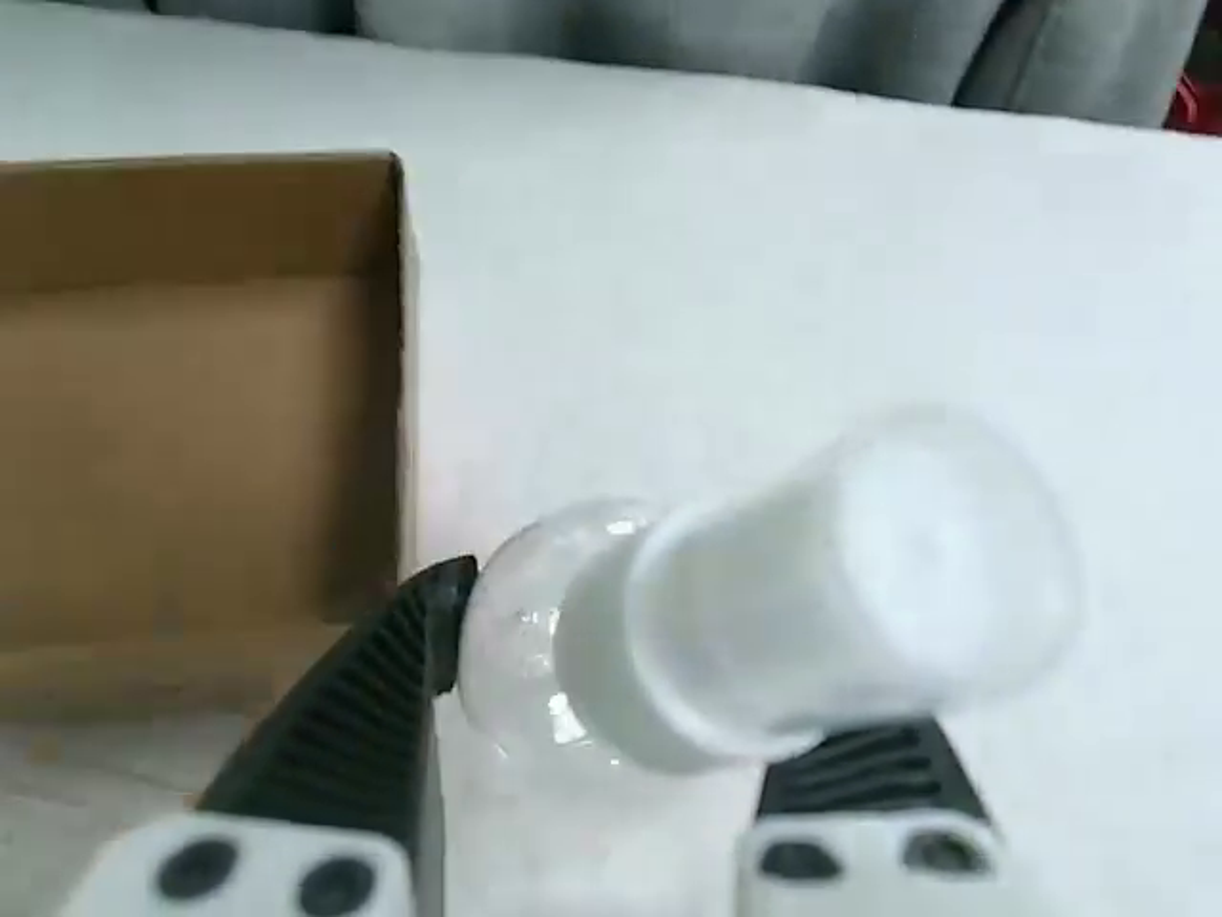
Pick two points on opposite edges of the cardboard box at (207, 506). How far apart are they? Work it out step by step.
Real span ≈ 15.4 cm
Opposite edges: (207, 159), (207, 707)
Apparent span = 707 - 159 = 548 px
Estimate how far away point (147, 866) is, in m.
0.070
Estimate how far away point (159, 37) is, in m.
0.364
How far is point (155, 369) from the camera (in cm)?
28.2
